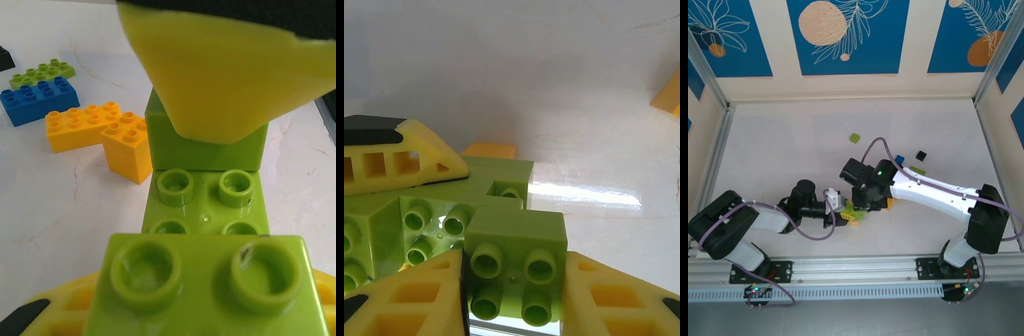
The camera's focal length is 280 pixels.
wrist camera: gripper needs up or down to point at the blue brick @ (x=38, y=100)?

up

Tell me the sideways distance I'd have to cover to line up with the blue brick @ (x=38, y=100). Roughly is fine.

0.16 metres to the left

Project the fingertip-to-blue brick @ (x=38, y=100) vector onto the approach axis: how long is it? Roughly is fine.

0.19 metres

